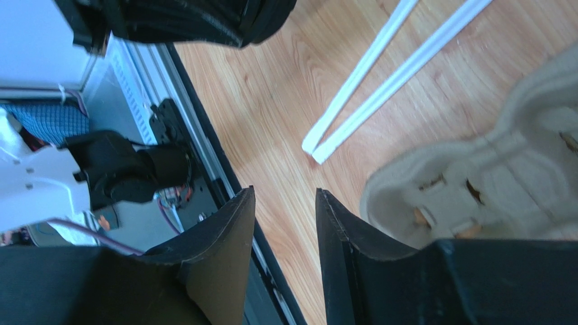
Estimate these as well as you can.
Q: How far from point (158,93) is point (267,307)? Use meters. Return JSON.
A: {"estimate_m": 0.357}
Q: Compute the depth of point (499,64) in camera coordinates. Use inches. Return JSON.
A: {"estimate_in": 8.2}
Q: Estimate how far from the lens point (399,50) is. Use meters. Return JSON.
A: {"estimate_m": 0.245}
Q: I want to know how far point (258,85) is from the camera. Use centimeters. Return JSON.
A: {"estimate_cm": 34.1}
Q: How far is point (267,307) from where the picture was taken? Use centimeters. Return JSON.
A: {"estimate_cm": 39.1}
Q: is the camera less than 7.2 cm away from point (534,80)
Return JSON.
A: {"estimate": false}
